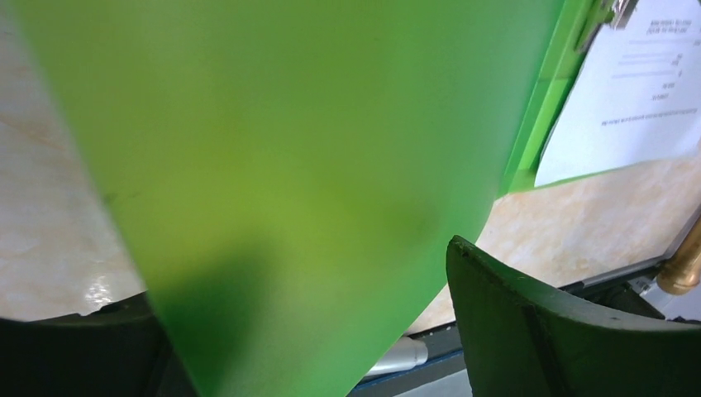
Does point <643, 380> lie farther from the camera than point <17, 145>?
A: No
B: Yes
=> A
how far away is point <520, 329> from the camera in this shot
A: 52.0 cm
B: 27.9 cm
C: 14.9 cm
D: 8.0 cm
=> D
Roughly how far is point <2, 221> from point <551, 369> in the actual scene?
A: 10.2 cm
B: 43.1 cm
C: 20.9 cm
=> C
